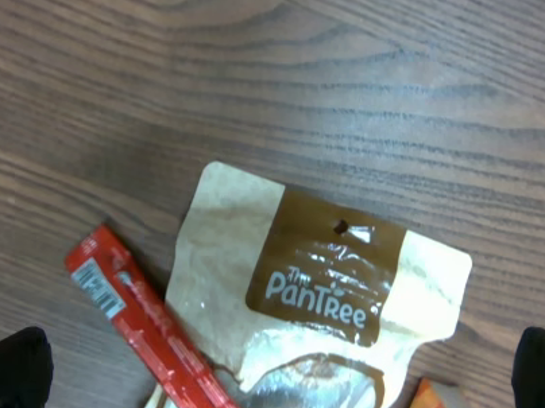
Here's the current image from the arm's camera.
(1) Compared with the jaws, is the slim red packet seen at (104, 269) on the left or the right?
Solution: Left for the slim red packet seen at (104, 269).
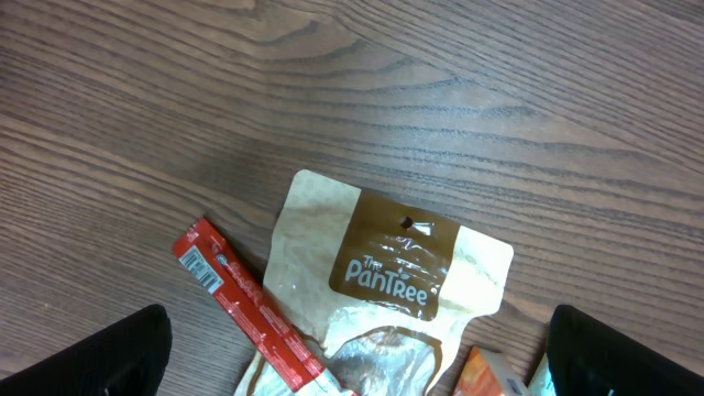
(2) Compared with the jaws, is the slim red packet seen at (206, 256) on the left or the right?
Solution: Left for the slim red packet seen at (206, 256).
